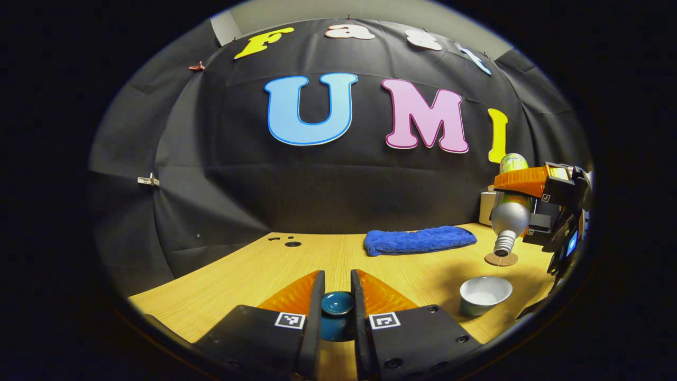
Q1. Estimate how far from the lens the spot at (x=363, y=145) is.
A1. 54.4 cm from the camera.

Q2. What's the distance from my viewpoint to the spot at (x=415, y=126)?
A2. Roughly 52.0 cm from the viewpoint.

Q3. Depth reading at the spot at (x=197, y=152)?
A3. It's roughly 50.5 cm from the lens.

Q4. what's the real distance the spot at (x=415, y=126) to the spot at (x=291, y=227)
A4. Close to 63.4 cm.

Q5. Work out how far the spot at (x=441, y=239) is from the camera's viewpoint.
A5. Its depth is about 42.7 cm.

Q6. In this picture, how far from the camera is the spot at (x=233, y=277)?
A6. Around 25.8 cm.

